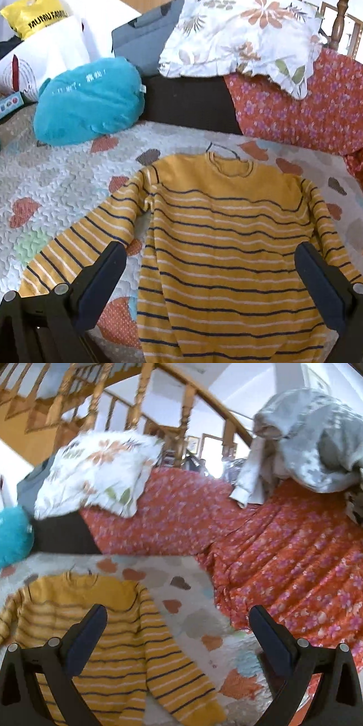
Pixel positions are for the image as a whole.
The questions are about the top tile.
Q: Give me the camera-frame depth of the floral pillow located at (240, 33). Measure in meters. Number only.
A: 0.476
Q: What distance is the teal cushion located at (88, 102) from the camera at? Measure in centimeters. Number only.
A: 55.4
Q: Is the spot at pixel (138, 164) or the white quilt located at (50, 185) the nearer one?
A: white quilt located at (50, 185)
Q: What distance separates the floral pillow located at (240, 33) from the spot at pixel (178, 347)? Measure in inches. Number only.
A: 28.3
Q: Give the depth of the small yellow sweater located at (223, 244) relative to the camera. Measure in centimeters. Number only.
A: 37.5
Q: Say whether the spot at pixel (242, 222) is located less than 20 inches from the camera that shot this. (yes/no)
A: yes
